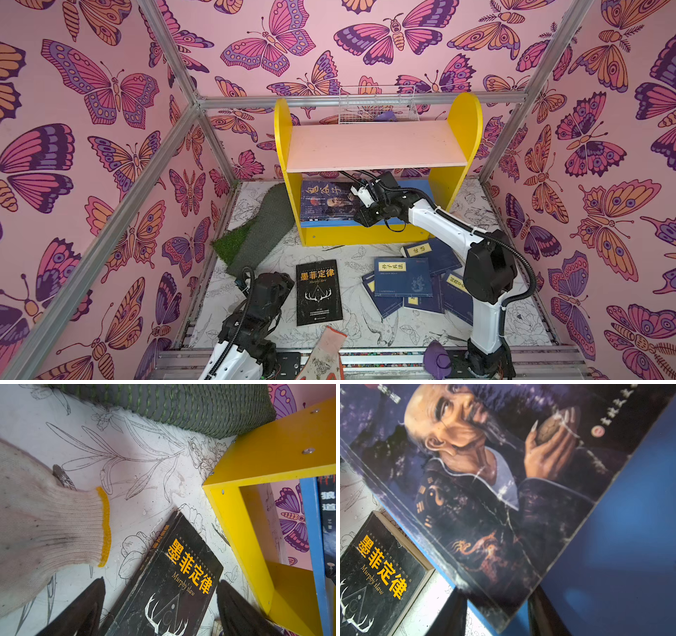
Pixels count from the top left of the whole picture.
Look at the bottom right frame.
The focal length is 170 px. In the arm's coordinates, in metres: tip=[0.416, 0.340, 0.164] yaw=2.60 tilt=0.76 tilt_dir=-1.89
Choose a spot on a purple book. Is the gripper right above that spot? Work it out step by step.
Purple book: pixel (468, 464)
Spot straight below the gripper: (493, 587)
Error right in the picture ≈ -0.007 m
Error up in the picture ≈ 0.059 m
Picture right, in the arm's axes = (cos(yaw), sin(yaw)) = (cos(2.60), sin(2.60)) = (-0.857, 0.516)
Picture up, in the arm's axes = (-sin(yaw), cos(yaw)) = (-0.516, -0.857)
Move = error right * picture right + error up * picture up = -0.007 * (-0.857, 0.516) + 0.059 * (-0.516, -0.857) = (-0.024, -0.054) m
Target = tip + move = (0.416, 0.340) + (-0.024, -0.054) = (0.392, 0.286) m
Length of the move = sqrt((-0.024)^2 + (-0.054)^2) = 0.059 m
Lined up (within 0.02 m)? 0.059 >= 0.02, so no
